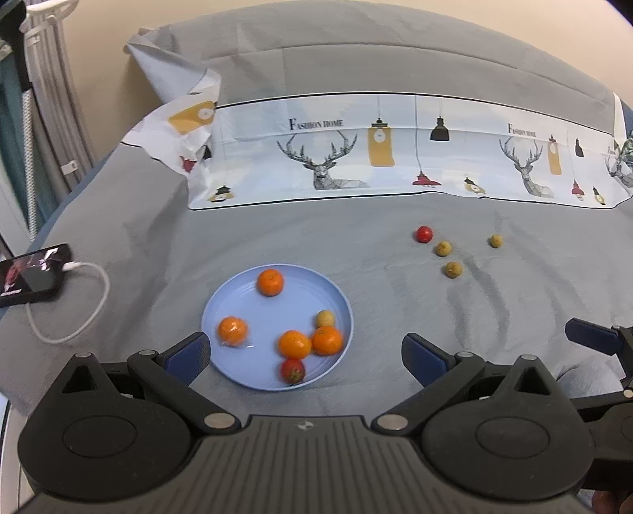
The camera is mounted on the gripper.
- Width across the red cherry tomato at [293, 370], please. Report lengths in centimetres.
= 2.9
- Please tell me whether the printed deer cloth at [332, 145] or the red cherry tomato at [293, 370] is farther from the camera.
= printed deer cloth
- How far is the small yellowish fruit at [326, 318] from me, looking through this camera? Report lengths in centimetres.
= 37.6
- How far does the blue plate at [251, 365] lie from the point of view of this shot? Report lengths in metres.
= 0.346
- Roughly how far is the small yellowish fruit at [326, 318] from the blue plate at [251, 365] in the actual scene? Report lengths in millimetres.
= 113
